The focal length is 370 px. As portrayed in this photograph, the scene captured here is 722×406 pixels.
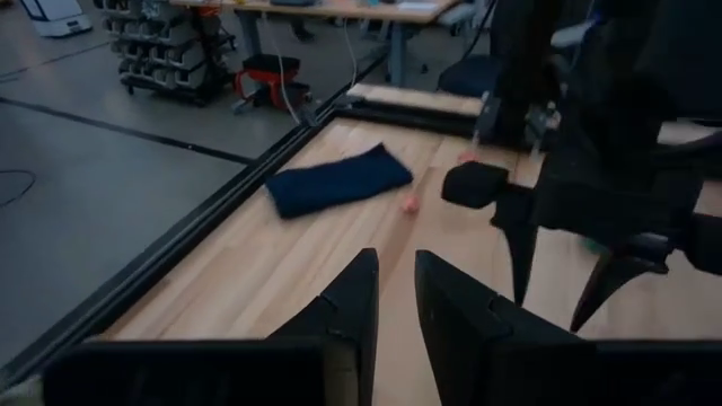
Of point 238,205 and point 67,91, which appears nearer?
point 238,205

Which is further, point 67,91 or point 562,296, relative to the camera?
point 67,91

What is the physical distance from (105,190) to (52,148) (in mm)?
854

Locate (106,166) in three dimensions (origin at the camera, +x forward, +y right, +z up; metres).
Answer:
(2.378, -1.689, 0.266)

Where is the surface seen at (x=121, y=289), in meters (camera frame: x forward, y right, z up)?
(0.450, -0.301, -0.102)

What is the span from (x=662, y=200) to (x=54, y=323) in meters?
1.971

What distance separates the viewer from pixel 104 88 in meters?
3.406

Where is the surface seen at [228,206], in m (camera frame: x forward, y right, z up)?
(0.571, -0.212, 0.000)

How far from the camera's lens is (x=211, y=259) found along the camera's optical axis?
19.80 inches

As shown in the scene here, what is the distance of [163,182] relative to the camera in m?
2.205

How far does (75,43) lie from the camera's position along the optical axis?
415.6 centimetres

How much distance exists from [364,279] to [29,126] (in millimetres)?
3851

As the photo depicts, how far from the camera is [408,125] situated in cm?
76.8

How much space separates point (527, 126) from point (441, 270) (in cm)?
67.0

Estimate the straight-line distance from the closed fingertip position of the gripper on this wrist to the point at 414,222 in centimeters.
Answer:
43.7

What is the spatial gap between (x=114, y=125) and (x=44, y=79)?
5.278ft

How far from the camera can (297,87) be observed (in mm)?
2996

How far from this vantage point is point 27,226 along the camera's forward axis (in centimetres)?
195.1

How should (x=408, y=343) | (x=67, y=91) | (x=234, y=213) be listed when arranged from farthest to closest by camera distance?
(x=67, y=91) > (x=234, y=213) > (x=408, y=343)

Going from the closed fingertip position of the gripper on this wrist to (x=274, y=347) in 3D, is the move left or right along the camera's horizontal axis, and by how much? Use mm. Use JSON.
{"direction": "left", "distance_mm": 19}

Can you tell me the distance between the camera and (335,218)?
0.558m

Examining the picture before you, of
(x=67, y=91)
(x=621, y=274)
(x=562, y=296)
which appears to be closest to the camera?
(x=621, y=274)

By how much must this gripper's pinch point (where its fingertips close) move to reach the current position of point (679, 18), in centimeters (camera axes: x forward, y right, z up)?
(4.2, 12.2, 9.8)

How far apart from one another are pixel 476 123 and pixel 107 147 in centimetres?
275.4

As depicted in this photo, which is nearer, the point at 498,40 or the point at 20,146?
the point at 498,40

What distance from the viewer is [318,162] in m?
0.679

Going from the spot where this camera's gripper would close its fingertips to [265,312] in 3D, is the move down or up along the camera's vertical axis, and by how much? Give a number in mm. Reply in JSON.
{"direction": "down", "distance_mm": 107}
